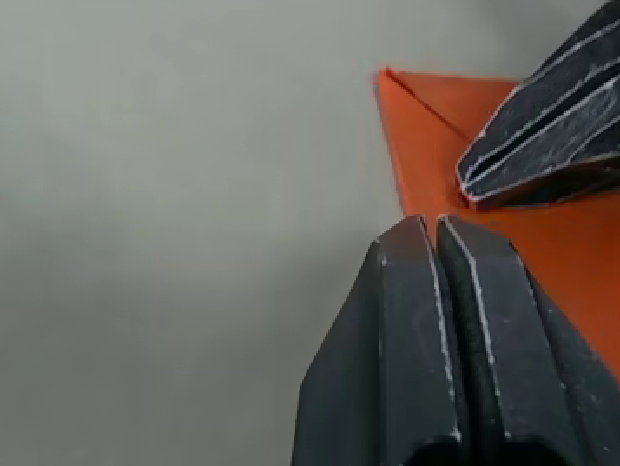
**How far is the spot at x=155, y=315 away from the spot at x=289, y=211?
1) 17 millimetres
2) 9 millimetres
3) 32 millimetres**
3) 32 millimetres

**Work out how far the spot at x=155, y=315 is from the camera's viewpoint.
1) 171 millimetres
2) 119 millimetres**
2) 119 millimetres

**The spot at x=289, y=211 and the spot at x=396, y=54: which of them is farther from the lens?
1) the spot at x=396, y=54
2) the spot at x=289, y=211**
1) the spot at x=396, y=54

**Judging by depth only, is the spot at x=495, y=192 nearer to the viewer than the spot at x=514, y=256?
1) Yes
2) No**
2) No

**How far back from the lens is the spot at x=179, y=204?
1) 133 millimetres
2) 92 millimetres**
1) 133 millimetres

